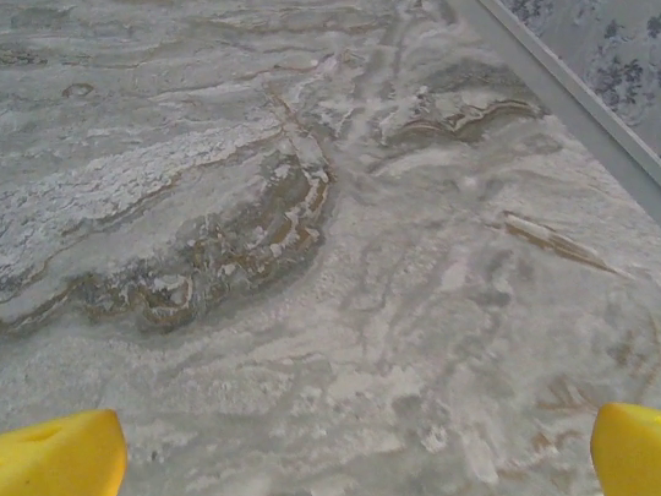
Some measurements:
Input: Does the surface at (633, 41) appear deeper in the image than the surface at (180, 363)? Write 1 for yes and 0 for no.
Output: 1
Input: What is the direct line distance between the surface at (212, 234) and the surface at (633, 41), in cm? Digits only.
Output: 29.9
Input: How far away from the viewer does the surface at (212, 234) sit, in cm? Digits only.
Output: 20.0
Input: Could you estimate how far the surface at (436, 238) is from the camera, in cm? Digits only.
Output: 20.2
